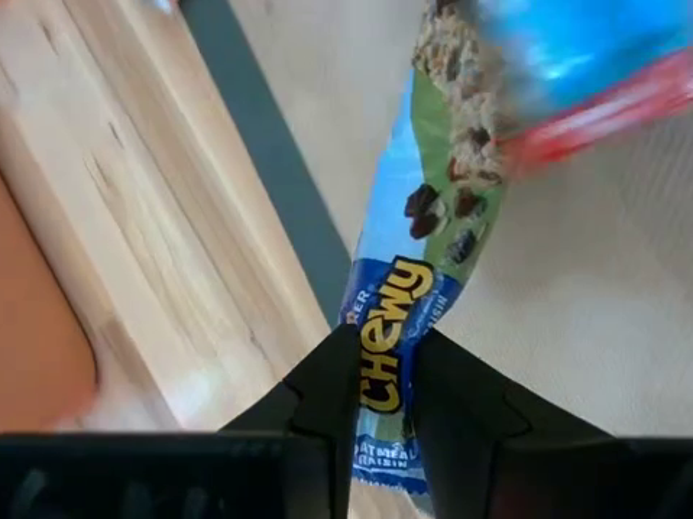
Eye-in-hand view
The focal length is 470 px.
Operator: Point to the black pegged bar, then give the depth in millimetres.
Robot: There isn't a black pegged bar in this view.
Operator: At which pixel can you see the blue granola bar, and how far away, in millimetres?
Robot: (415, 247), 97 millimeters
